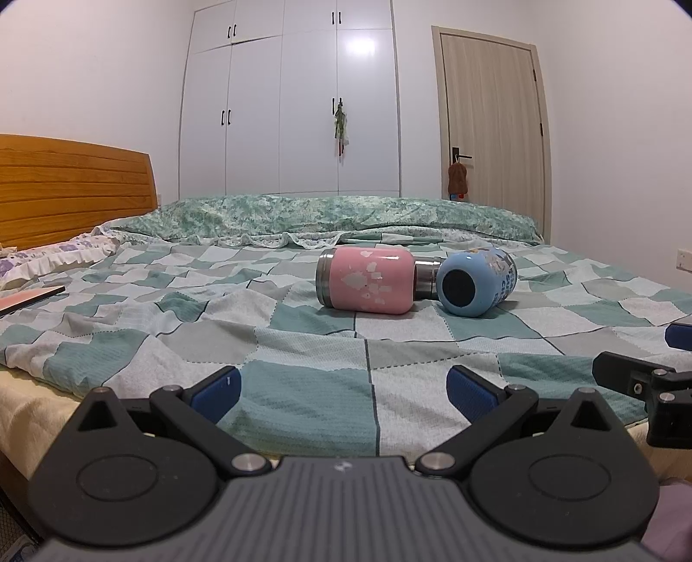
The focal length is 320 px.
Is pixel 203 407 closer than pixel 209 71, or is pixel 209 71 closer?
pixel 203 407

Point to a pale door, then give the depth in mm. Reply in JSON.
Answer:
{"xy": [492, 116], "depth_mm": 1982}

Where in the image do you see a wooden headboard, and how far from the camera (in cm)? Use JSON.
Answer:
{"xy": [74, 186], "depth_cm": 109.8}

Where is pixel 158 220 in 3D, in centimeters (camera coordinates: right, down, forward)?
(-79.0, -28.6, 120.8)

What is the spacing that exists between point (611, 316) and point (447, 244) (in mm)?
675

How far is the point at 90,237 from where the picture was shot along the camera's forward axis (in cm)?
92.6

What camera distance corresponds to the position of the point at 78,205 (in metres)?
1.14

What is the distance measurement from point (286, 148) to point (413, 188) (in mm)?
944

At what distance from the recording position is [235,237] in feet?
3.52

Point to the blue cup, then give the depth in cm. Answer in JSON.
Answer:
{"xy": [475, 282], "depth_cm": 35.5}

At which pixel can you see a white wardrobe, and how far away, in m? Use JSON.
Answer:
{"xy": [293, 109], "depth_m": 2.072}

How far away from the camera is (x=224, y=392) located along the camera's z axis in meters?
0.12

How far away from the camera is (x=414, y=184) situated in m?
2.16

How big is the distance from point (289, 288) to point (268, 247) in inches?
21.92

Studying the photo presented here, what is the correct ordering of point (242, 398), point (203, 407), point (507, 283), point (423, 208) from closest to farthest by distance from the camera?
1. point (203, 407)
2. point (242, 398)
3. point (507, 283)
4. point (423, 208)

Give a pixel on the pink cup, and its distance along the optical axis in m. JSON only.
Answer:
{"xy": [367, 278], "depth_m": 0.377}

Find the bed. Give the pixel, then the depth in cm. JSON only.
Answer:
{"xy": [302, 415], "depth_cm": 18.3}

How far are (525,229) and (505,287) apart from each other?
0.90m

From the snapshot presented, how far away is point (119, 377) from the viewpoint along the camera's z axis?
0.19 metres

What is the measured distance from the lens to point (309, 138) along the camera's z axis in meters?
2.12

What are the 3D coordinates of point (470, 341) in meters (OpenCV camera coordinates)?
(0.121, 0.052, 0.291)

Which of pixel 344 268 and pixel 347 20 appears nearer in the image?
pixel 344 268

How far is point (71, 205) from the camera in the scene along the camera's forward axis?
1.09 metres
